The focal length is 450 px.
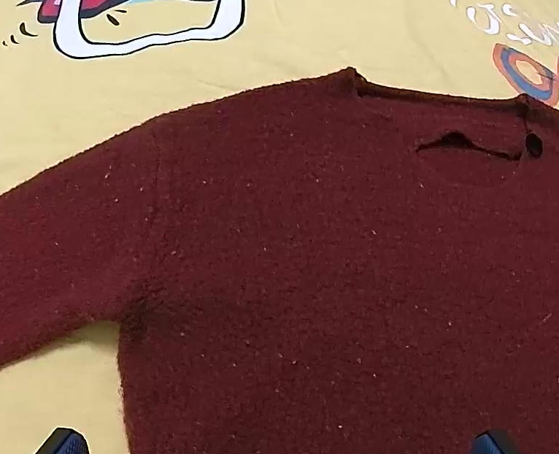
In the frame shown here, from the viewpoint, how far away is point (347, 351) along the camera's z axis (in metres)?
0.256

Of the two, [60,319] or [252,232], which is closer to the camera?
[60,319]

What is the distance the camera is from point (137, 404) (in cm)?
23.7

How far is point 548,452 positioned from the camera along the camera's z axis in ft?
0.703

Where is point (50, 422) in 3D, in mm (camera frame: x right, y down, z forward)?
(-144, 117, 235)

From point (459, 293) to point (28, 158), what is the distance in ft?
1.232

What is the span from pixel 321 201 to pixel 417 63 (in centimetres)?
22.1

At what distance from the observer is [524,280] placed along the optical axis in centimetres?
28.1

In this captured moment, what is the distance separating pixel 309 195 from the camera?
12.53 inches

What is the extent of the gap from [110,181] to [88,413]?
0.559 feet

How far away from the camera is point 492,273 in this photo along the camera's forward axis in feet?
0.933

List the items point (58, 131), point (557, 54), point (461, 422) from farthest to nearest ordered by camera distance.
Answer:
point (557, 54) > point (58, 131) > point (461, 422)

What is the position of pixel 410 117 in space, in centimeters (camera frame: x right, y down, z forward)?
(10.9, -9.5, 36.3)

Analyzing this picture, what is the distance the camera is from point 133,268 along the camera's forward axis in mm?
278

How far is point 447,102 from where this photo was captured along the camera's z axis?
38.0 centimetres

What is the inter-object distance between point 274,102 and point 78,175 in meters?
0.167

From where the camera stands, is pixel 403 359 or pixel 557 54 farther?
pixel 557 54

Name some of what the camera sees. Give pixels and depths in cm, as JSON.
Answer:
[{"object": "maroon sweater", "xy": [384, 320], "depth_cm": 26.7}]
